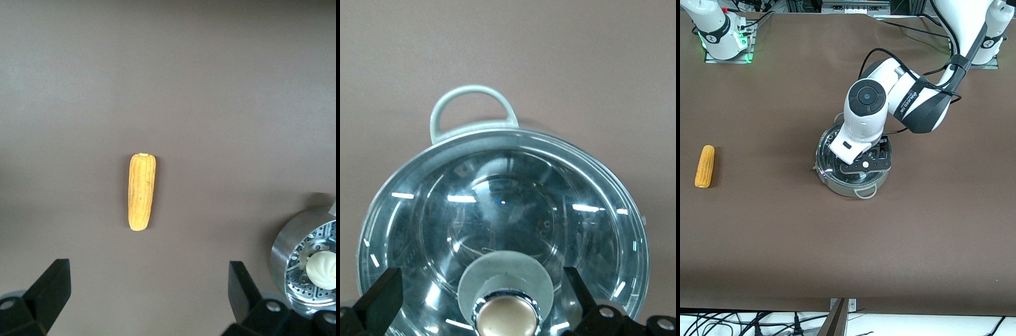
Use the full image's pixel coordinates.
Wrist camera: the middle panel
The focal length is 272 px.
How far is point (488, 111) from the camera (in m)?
0.334
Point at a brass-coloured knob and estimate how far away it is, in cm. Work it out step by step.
Pixel: (506, 317)
Edges: (476, 314), (536, 314)
Apparent size = 536 − 476 = 60 px
Real size ≈ 3.7 cm
Depth = focal length × real size ÷ apparent size = 272 × 3.7 ÷ 60 = 16.8 cm
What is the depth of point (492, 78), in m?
0.328
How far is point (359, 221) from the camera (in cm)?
35.7
